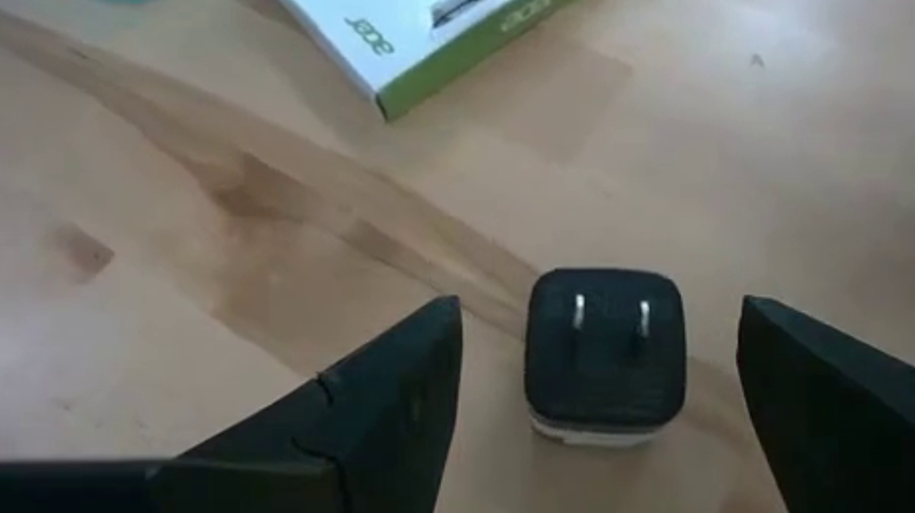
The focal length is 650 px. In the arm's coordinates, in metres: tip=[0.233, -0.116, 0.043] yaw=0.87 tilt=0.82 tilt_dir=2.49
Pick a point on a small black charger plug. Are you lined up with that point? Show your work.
Small black charger plug: pixel (603, 370)
Where the gripper would land if it went straight down: (611, 353)
Offset right in the picture ≈ -0.002 m
Offset up in the picture ≈ -0.003 m
Picture right, in the arm's axes = (cos(yaw), sin(yaw)) = (cos(0.87), sin(0.87)) = (0.645, 0.764)
Picture up, in the arm's axes = (-sin(yaw), cos(yaw)) = (-0.764, 0.645)
Move = offset right × picture right + offset up × picture up = -0.002 × (0.645, 0.764) + (-0.003) × (-0.764, 0.645) = (0.001, -0.003) m
New position = tip + move = (0.233, -0.116) + (0.001, -0.003) = (0.234, -0.119) m
Distance to move = √(0.001² + (-0.003)²) = 0.003 m
Lined up (within 0.02 m)? 0.003 < 0.02, so yes
